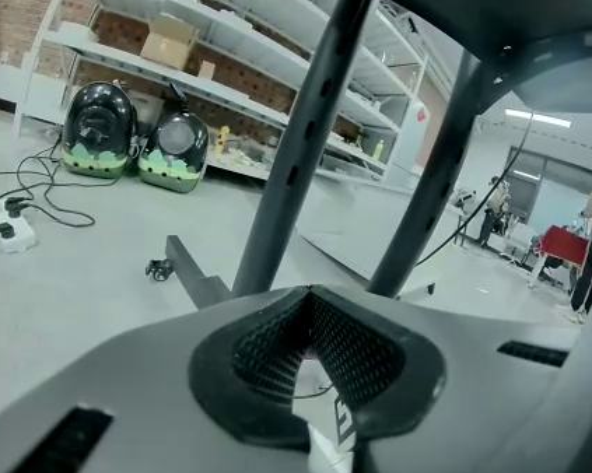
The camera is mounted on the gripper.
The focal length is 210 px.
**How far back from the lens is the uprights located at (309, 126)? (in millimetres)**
194 millimetres

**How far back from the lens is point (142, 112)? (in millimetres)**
906 millimetres

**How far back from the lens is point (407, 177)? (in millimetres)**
2431 millimetres

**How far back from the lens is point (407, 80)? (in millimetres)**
1757 millimetres

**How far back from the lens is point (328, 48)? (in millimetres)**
163 millimetres

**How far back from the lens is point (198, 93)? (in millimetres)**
1353 millimetres

